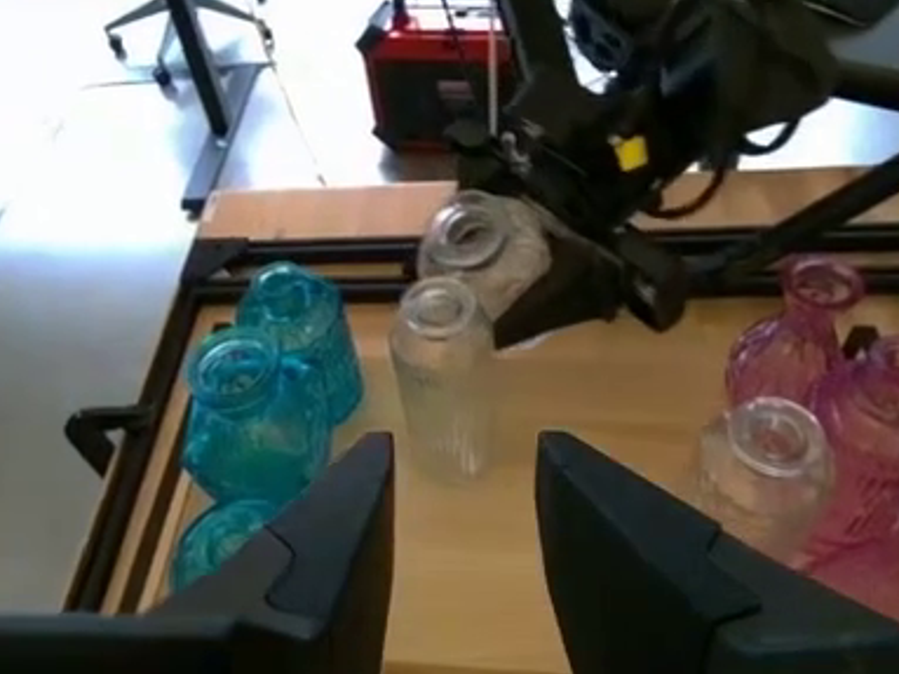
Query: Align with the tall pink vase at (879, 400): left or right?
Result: right
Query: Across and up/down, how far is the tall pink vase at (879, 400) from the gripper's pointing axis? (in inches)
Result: right 7.9 / down 3.3
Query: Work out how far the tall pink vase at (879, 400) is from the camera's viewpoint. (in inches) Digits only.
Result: 12.8
